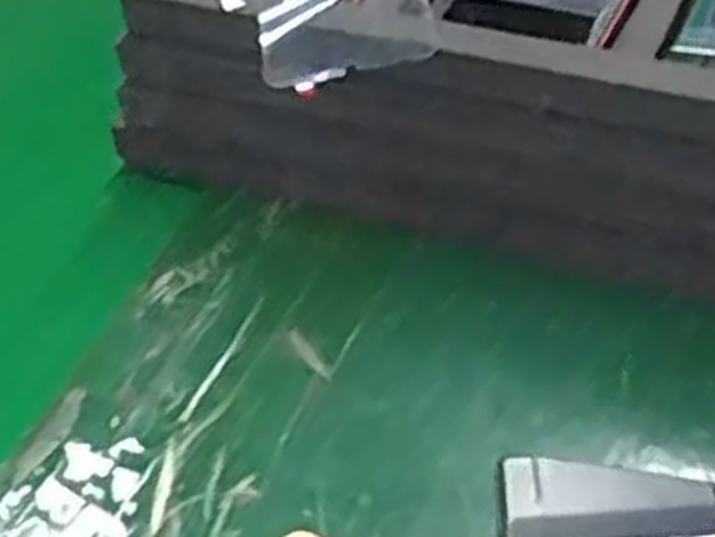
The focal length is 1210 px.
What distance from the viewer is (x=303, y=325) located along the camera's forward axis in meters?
0.59

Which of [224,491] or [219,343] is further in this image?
[219,343]

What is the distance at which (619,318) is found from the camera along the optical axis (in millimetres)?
590

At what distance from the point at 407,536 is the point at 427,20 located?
0.22 metres

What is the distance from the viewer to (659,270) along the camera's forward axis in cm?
55.9

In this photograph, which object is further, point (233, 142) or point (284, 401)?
point (233, 142)

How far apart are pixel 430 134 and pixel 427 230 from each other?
0.07 meters

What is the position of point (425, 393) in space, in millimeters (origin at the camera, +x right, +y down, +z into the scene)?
(32, 58, 568)

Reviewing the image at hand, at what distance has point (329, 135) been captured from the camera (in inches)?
23.22

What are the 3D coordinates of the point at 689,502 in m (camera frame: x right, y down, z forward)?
(0.104, 0.073, 0.374)

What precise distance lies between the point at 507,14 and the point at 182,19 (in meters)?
0.16

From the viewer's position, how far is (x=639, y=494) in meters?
0.38

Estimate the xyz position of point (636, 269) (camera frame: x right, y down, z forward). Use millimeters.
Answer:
(132, 0, 565)

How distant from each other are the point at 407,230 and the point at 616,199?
12.2 cm

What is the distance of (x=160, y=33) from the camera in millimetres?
586

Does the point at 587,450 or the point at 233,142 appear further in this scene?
the point at 233,142

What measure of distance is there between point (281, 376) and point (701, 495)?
22.9 cm

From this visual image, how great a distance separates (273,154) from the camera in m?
0.62

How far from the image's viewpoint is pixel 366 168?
0.60 m

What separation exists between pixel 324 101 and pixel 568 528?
26.9 centimetres

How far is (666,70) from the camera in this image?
0.48 metres
